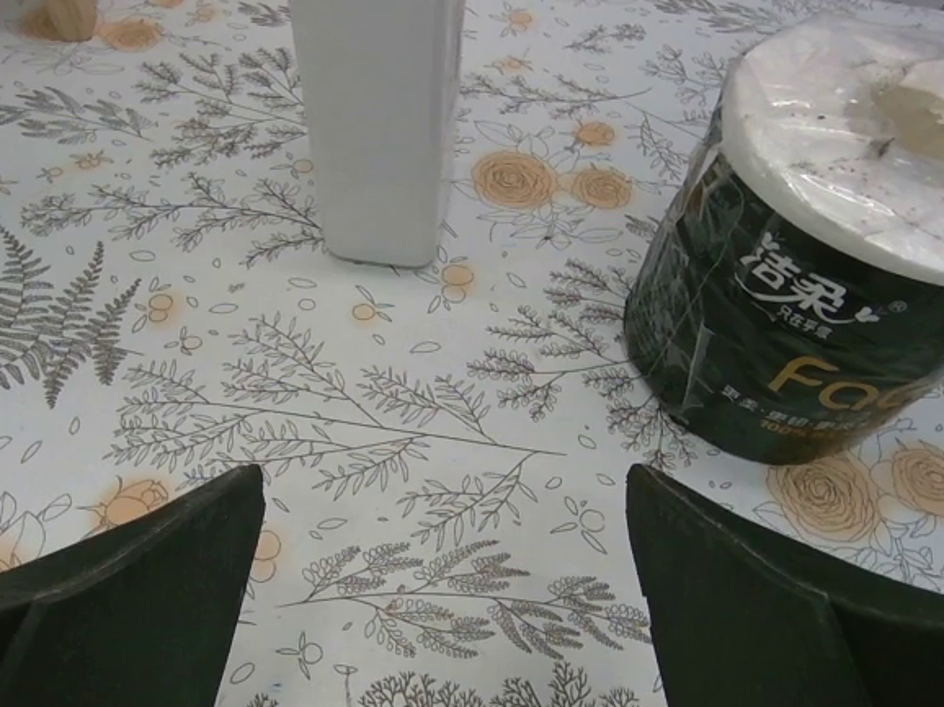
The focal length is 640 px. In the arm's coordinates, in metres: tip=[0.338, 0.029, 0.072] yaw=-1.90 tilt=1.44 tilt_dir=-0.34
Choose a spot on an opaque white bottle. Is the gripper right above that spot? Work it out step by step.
Opaque white bottle: at (376, 57)
Going straight down, the gripper lands at: (431, 566)
Gap right in the image ≈ -0.021 m
Gap up in the image ≈ 0.118 m
Image right, in the arm's axes = (cos(yaw), sin(yaw)) = (cos(-1.90), sin(-1.90)) = (-0.323, -0.946)
Image up, in the arm's axes = (-sin(yaw), cos(yaw)) = (0.946, -0.323)
Move = gap right · image right + gap up · image up = -0.021 · (-0.323, -0.946) + 0.118 · (0.946, -0.323) = (0.118, -0.018) m
Target = tip + move = (0.338, 0.029) + (0.118, -0.018) = (0.456, 0.011) m
Length of the move = √(0.118² + (-0.018)²) = 0.119 m
Lined up (within 0.02 m)? 0.119 ≥ 0.02, so no
